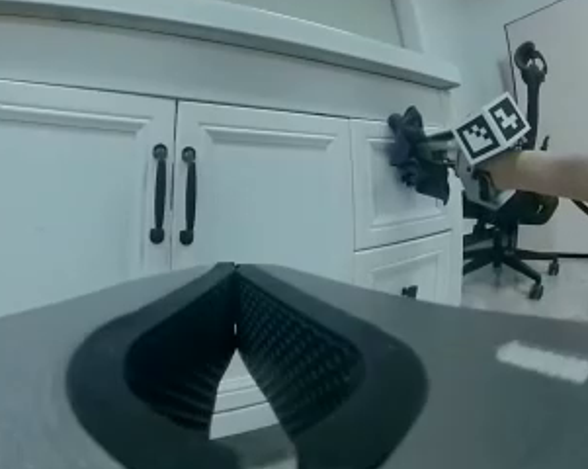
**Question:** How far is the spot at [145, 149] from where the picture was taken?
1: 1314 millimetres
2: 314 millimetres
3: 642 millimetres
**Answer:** 2

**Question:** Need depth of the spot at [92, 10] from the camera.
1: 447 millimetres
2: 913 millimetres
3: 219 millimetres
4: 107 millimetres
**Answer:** 3

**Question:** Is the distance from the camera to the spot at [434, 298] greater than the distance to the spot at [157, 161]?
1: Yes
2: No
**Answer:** 1

